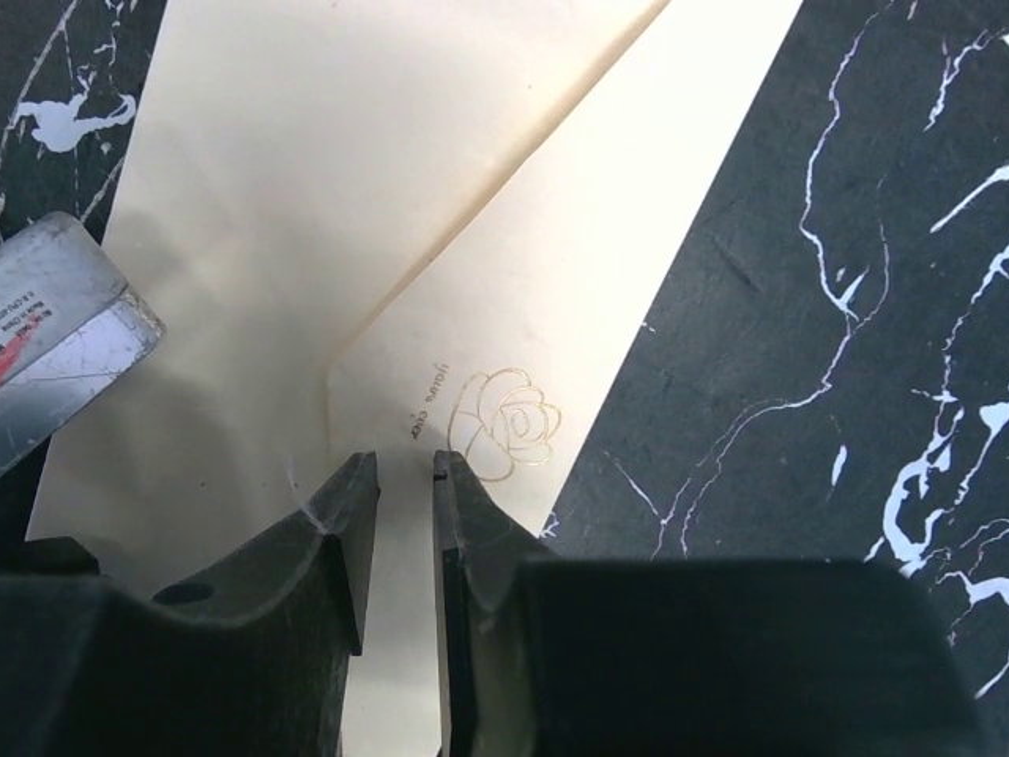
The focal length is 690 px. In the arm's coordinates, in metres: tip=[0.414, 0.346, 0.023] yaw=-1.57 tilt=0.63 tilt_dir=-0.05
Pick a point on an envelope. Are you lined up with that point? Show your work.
Envelope: at (391, 339)
Spot straight below the gripper: (400, 461)
Gap right in the picture ~ -0.002 m
Gap up in the picture ~ 0.028 m
Picture right, in the arm's axes = (cos(yaw), sin(yaw)) = (cos(-1.57), sin(-1.57)) = (0.001, -1.000)
Picture up, in the arm's axes = (-sin(yaw), cos(yaw)) = (1.000, 0.001)
Move = gap right * picture right + gap up * picture up = -0.002 * (0.001, -1.000) + 0.028 * (1.000, 0.001) = (0.028, 0.002) m
New position = tip + move = (0.414, 0.346) + (0.028, 0.002) = (0.442, 0.348) m
Distance to move = sqrt(0.028**2 + 0.002**2) = 0.028 m
Lined up (within 0.02 m)? 0.028 >= 0.02, so no
